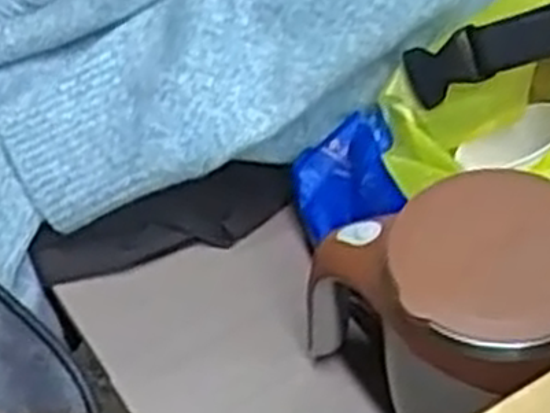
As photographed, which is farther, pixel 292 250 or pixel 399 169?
pixel 292 250

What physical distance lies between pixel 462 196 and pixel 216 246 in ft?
0.662

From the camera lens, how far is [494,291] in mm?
402

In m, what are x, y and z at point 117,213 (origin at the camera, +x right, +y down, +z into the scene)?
(-0.085, 0.004, 0.584)

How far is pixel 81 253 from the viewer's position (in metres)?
0.607

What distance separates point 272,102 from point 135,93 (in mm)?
75

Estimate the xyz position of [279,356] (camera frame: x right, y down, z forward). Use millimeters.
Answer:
(2, 77, 557)

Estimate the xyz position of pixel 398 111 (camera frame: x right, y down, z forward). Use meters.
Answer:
(0.064, -0.049, 0.567)

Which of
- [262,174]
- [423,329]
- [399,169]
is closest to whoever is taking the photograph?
[423,329]

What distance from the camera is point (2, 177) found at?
59.7 cm

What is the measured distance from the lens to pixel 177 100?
1.804ft

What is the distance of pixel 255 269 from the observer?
2.011 ft

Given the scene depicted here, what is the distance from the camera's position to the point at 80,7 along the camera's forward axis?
0.617 meters

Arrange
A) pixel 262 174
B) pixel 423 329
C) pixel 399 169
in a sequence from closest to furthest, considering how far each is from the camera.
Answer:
1. pixel 423 329
2. pixel 399 169
3. pixel 262 174

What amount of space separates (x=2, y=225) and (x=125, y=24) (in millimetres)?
129

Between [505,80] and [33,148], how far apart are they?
0.251 m

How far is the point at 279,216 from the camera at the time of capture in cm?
61.7

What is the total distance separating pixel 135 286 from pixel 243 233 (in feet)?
0.221

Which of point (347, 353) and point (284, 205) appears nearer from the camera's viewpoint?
point (347, 353)

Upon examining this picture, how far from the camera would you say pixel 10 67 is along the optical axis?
2.070 ft

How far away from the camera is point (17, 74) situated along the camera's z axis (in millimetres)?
632

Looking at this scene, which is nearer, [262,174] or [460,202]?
[460,202]

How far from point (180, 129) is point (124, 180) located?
0.043 meters
